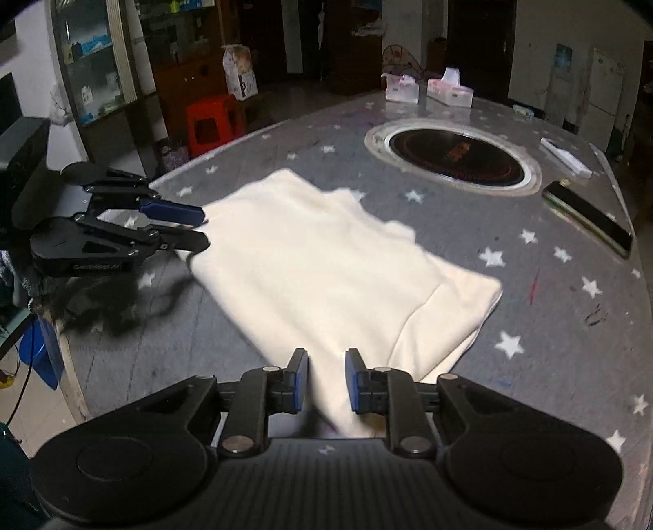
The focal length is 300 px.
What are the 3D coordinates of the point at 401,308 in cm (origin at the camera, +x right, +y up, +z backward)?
(5.0, -1.8, -19.8)

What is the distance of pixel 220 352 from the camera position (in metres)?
0.208

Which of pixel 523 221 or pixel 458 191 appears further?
pixel 458 191

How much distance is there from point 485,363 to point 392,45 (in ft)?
14.663

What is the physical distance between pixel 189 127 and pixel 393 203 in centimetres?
196.7

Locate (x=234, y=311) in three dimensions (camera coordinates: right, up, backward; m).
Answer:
(-0.066, -0.021, -0.210)

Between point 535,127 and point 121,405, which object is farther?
point 535,127

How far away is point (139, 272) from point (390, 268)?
246 millimetres

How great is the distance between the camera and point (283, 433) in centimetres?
16.3

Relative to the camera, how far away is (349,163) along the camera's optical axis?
0.406m

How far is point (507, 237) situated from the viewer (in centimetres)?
28.4

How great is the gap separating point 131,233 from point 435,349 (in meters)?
0.220

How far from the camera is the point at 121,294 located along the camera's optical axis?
25.2 cm

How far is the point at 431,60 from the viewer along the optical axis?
322.2 centimetres

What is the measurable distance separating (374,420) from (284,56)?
5273 mm

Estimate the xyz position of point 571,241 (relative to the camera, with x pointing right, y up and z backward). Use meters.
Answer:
(0.299, 0.049, -0.278)

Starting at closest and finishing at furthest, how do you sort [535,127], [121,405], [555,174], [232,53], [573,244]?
1. [121,405]
2. [573,244]
3. [555,174]
4. [535,127]
5. [232,53]

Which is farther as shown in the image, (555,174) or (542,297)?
(555,174)

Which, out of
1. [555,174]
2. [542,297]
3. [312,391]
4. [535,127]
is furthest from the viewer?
[535,127]

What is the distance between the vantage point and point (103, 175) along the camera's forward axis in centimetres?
20.0

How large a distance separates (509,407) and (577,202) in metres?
0.443

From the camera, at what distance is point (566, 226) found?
299 mm

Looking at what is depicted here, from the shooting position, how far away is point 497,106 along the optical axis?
736 millimetres
